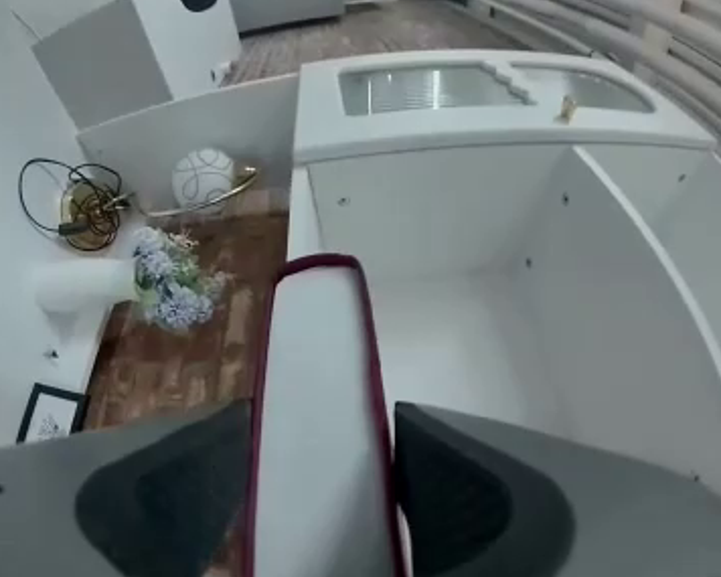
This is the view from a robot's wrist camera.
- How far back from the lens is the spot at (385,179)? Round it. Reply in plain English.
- 33 cm from the camera.
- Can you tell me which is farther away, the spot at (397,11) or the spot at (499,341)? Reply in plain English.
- The spot at (397,11) is further.
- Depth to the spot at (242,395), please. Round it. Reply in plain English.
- It's 48 cm away.
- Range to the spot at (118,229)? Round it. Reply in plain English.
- Close to 58 cm.
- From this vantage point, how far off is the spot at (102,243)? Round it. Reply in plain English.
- About 53 cm from the camera.
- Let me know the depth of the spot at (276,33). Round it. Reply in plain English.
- 185 cm.
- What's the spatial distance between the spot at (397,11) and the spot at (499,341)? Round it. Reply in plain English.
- Best guess: 292 cm.
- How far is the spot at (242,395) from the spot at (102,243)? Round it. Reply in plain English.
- Roughly 46 cm in a straight line.
